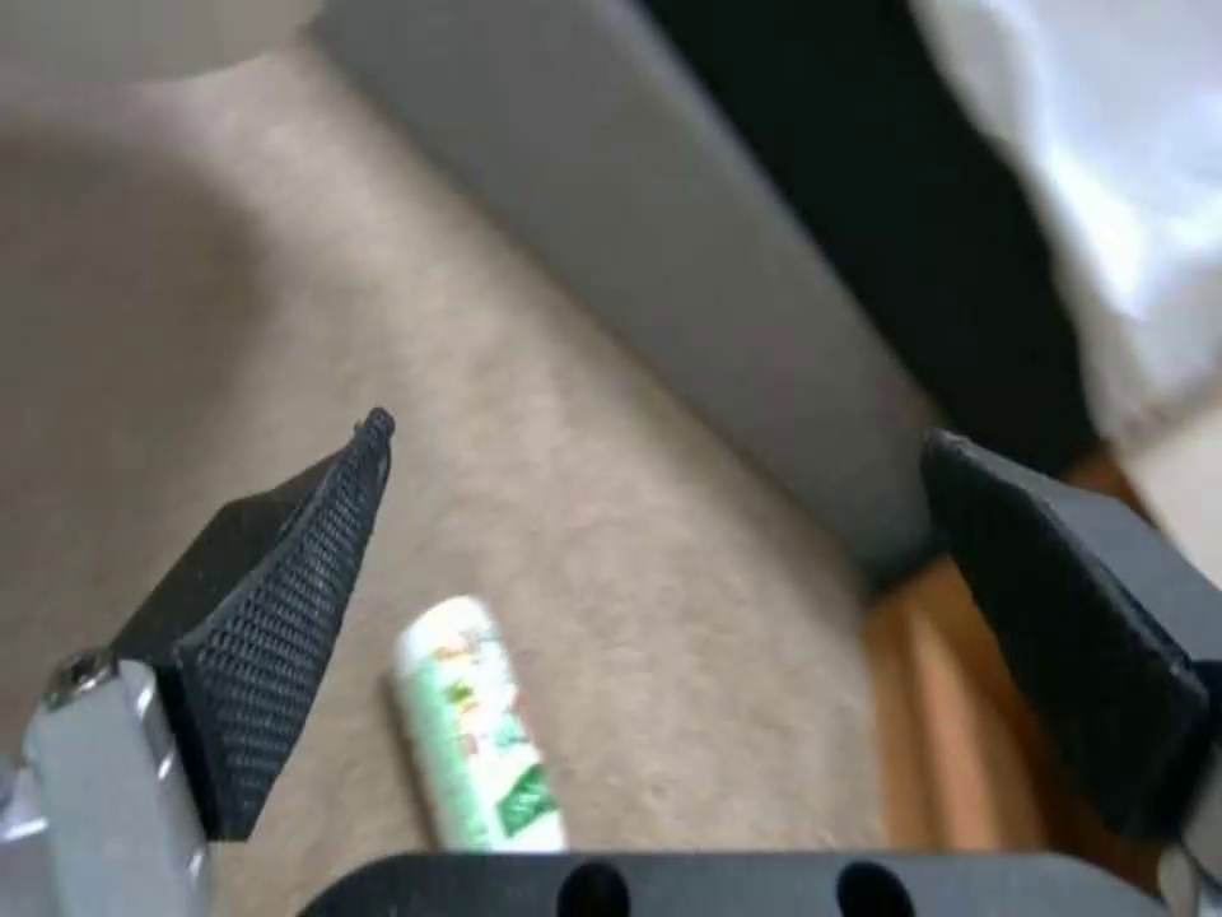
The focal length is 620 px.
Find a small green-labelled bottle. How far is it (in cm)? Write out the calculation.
Pixel: (476, 726)
Opposite edges: (411, 756), (522, 718)
Size in the image = √((522 - 411)² + (756 - 718)²) = 117 px
True size ≈ 5.4 cm
Depth = focal length · true size / size in the image = 620 · 5.4 / 117 = 28.6 cm
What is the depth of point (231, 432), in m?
0.314
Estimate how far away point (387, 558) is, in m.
0.342
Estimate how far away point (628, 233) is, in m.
0.544
